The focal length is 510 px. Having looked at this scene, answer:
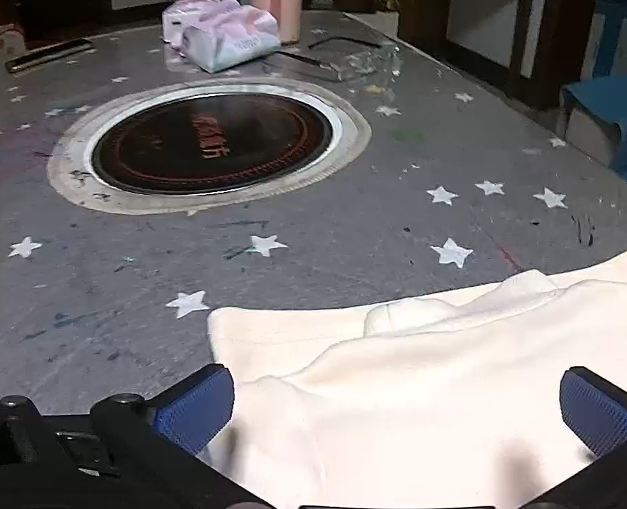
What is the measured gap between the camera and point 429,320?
0.257m

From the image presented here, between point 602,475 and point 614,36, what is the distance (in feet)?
11.229

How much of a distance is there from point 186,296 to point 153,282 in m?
0.028

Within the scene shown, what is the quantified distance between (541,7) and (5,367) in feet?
8.767

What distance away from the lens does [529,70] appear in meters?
2.389

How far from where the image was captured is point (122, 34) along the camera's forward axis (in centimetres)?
88.2

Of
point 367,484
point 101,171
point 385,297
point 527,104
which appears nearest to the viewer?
point 367,484

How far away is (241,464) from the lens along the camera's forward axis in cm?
18.3

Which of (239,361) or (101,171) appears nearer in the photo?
(239,361)

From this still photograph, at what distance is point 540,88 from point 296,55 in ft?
6.949

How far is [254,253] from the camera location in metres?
0.329

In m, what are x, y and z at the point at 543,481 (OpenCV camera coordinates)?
(0.088, 0.092, 0.174)

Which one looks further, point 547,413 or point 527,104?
point 527,104

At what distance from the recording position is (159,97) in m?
0.585

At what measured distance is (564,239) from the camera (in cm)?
33.7

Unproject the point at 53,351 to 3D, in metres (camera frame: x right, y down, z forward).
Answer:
(-0.149, 0.054, 0.258)

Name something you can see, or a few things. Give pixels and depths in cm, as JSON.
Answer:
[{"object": "cream garment", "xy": [450, 368], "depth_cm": 22.2}, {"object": "grey star-patterned table", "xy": [325, 230], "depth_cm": 34.9}]

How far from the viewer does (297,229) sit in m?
0.351
